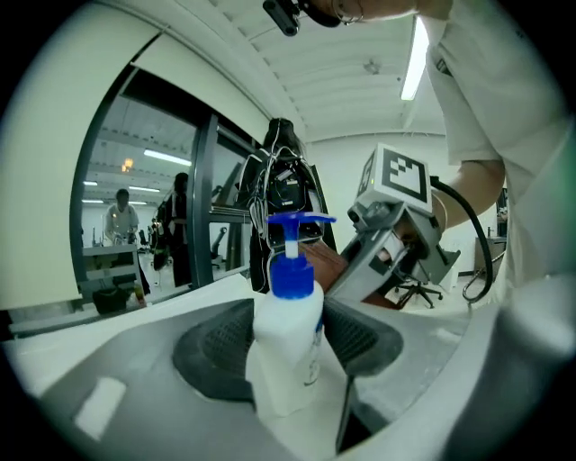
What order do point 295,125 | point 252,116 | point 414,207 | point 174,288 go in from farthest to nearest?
point 295,125 > point 252,116 > point 174,288 > point 414,207

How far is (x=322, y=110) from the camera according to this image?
1816 mm

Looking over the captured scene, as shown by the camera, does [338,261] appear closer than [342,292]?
No

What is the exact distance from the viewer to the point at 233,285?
0.265 metres

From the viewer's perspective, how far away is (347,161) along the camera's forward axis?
7.374 feet

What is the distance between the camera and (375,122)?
73.71 inches

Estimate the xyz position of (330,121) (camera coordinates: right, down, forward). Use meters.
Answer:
(0.762, -2.021, 2.051)

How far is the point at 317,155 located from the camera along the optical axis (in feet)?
8.053

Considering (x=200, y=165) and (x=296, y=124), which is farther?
(x=296, y=124)

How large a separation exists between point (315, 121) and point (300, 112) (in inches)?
14.25

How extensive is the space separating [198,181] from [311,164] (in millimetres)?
2175

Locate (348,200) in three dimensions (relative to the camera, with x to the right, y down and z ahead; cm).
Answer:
(106.3, -53.7, 228.8)

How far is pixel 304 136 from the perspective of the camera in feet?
7.658

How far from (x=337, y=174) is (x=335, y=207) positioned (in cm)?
63.3

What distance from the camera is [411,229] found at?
104mm

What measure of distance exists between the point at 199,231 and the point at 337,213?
84.70 inches

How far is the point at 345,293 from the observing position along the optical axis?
0.369 ft

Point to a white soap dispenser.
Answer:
(288, 347)
